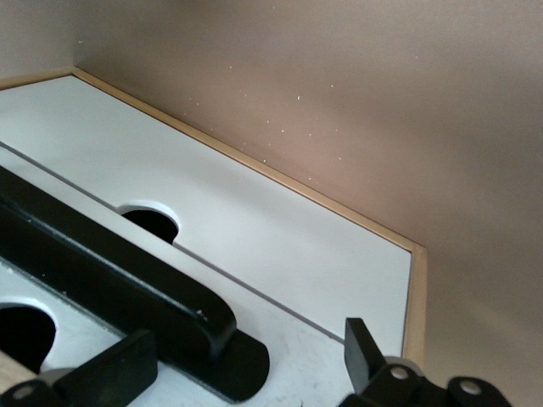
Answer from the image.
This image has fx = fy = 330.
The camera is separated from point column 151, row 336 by 13.4 centimetres.
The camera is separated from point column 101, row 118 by 25.4 centimetres.
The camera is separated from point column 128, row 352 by 12.3 centimetres.
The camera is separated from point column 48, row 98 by 25.4 centimetres.
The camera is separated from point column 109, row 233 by 14.6 centimetres.
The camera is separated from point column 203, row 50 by 23.5 centimetres.
